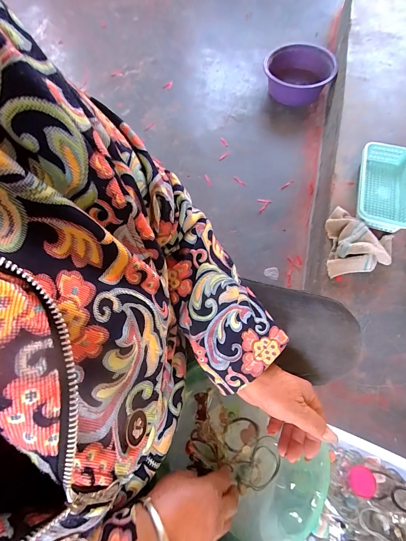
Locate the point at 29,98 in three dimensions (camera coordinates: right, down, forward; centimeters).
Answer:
(-8.9, -8.8, 13.8)

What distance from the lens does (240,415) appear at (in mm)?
429

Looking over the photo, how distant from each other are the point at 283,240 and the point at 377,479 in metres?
0.639

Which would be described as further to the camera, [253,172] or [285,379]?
[253,172]

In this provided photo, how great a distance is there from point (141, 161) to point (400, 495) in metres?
0.637

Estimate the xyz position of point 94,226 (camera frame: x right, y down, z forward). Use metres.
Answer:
(-0.072, -0.030, 0.179)

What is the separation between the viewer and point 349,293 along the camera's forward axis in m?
0.645

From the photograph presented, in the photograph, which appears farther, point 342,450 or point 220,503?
point 342,450

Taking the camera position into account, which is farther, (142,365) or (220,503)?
(220,503)

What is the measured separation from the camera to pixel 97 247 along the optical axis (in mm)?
184

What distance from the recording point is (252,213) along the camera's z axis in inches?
38.36

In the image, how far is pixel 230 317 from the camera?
31.1cm

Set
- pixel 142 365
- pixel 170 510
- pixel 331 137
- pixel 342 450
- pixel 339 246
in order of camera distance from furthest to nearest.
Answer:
pixel 331 137, pixel 339 246, pixel 342 450, pixel 170 510, pixel 142 365

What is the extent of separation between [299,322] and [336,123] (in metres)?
0.891

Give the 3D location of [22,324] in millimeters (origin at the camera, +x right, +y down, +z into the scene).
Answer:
(-75, 23, 112)

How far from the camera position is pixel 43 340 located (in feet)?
0.379

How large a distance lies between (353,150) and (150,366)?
0.887 metres

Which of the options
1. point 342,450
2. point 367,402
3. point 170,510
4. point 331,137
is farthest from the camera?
point 331,137

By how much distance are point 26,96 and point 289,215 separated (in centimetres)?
91.3

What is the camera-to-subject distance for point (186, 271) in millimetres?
316

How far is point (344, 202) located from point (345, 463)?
59.3cm

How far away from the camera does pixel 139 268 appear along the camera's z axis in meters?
0.213

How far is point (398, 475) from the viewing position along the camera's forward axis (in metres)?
0.464
